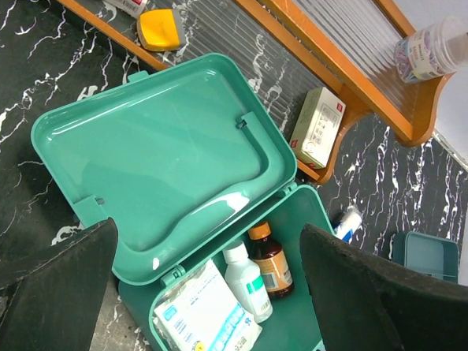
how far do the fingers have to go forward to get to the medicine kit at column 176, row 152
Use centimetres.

Approximately 13.7 centimetres.

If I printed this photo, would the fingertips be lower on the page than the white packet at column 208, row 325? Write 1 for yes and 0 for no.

0.

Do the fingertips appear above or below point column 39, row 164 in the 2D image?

In the 2D image, the fingertips are below point column 39, row 164.

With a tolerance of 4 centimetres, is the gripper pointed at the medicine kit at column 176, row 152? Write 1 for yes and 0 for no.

0

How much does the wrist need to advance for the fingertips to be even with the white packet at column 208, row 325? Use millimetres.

Roughly 21 millimetres ahead of the tips.

